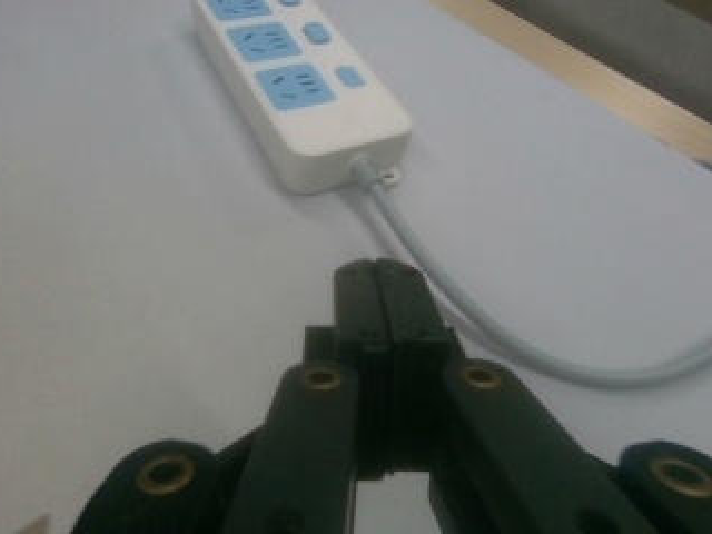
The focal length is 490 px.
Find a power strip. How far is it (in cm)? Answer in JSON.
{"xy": [325, 116], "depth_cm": 24.3}
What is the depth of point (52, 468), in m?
0.17
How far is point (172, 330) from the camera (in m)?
0.20
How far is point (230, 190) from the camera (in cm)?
24.7
